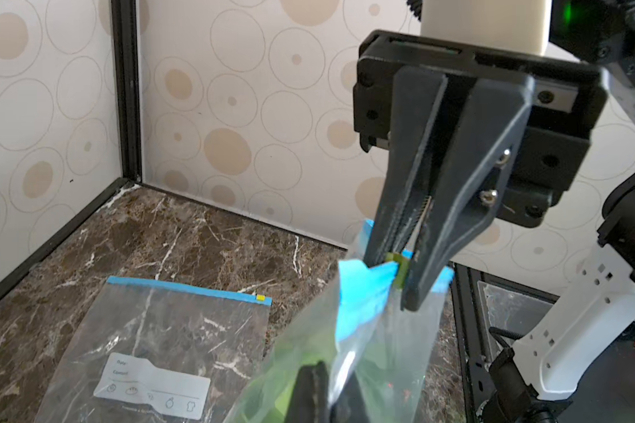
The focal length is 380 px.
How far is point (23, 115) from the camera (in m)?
0.572
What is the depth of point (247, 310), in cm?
63.4
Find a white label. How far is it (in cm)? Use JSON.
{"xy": [133, 382], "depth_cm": 50.8}
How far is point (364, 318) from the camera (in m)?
0.112
